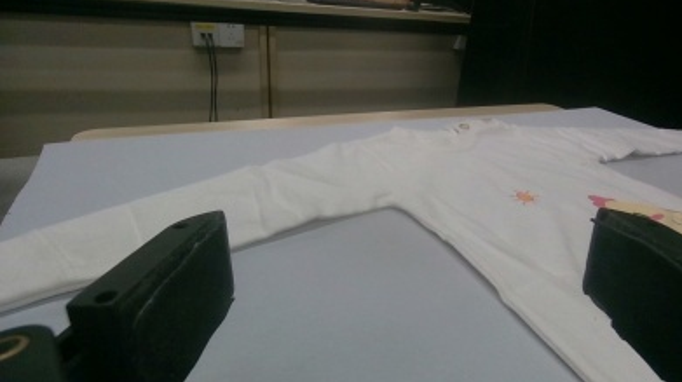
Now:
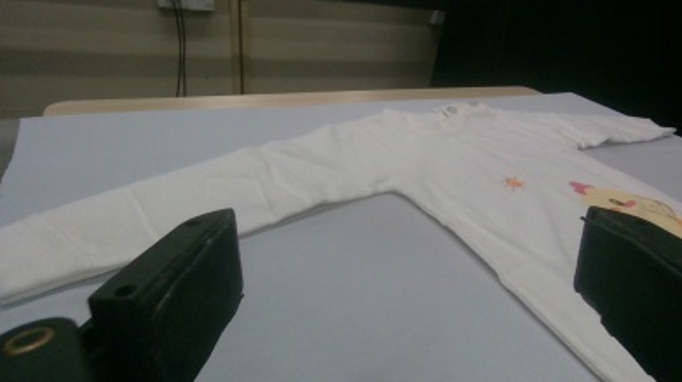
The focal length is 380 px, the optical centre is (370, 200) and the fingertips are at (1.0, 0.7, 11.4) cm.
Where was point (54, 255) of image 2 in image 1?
[44, 268]
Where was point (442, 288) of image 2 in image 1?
[435, 305]
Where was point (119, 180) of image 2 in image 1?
[121, 198]
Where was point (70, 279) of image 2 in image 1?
[55, 292]
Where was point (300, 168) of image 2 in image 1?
[300, 184]
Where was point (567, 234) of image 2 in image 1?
[580, 247]
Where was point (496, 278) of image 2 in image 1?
[496, 294]
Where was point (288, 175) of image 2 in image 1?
[286, 191]
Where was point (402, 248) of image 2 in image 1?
[396, 263]
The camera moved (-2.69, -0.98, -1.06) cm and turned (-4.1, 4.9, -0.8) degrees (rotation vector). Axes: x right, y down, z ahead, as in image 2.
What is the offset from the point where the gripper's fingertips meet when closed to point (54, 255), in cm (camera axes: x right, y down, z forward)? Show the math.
In image 1: (44, 268)
Lens distortion: small
With the camera's turn undone = (44, 268) rotated by (4.1, -4.9, 0.8) degrees = (-14, 240)
Disparity in x = -14 − 54 = -68 px
Pixels from centre = -14 − 370 = -384 px
Depth = (focal length × move right − pixels from centre × move ahead) ÷ disparity = (380 × (-2.69) − (-384) × (-1.06)) ÷ (-68) = (-1022.2 − 407.04) ÷ (-68) = -1429.24 ÷ (-68) = 21.0 cm
Right of the camera ≈ -17.7 cm
Down from the camera ≈ 3.1 cm
Offset = (right, down, depth) − fingertips = (-17.7, 3.1, 21.0) − (1.0, 0.7, 11.4) = (-18.7, 2.4, 9.6) cm
Would closing now pinch that exact spot? no
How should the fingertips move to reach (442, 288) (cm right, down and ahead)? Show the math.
In image 1: (435, 305)
Lens distortion: small
With the camera's turn undone = (435, 305) rotated by (4.1, -4.9, 0.8) degrees = (400, 276)
Disparity in x = 400 − 442 = -42 px
Pixels from centre = 400 − 370 = 30 px
Depth = (focal length × move right − pixels from centre × move ahead) ÷ disparity = (380 × (-2.69) − 30 × (-1.06)) ÷ (-42) = (-1022.2 − (-31.8)) ÷ (-42) = -990.4 ÷ (-42) = 23.6 cm
Right of the camera = (x − centre x) × depth ÷ focal length = (442 − 370) × 23.6 ÷ 380 = 4.5 cm
Down from the camera = (y − centre y) × depth ÷ focal length = (288 − 200) × 23.6 ÷ 380 = 5.5 cm
Offset = (right, down, depth) − fingertips = (4.5, 5.5, 23.6) − (1.0, 0.7, 11.4) = (3.5, 4.8, 12.2) cm
Would closing now pinch that exact spot? no
